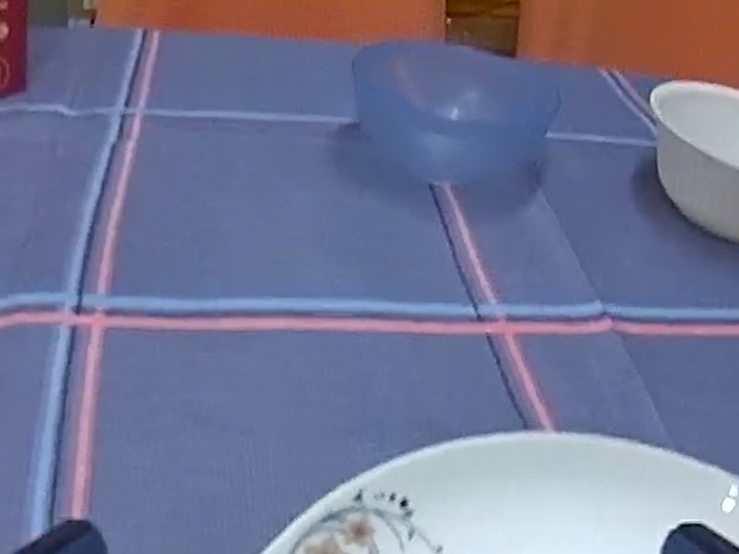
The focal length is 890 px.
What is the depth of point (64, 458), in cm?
24.1
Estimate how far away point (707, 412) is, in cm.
30.5
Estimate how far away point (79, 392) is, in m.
0.262
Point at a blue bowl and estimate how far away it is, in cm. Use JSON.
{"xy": [440, 134], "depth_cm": 38.1}
